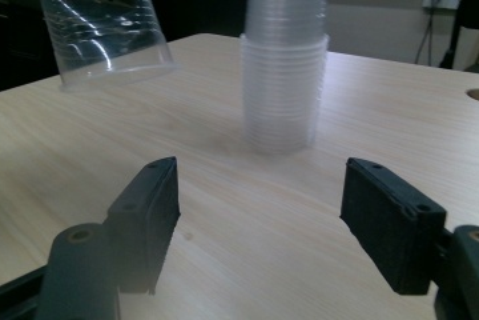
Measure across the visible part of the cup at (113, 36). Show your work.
Physical size ≈ 5.5 cm
Edge pixels: (53, 47), (160, 29)
Size in the image = √((160 - 53)² + (47 - 29)²) = 109 px
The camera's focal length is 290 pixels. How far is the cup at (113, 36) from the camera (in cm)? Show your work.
Depth = focal length × physical size / size in the image = 290 × 5.5 / 109 = 14.6 cm
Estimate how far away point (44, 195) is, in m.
0.23
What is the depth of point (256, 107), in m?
0.25
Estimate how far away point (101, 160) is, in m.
0.26
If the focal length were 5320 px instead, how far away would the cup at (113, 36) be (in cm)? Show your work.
Depth = focal length × physical size / size in the image = 5320 × 5.5 / 109 = 268.4 cm
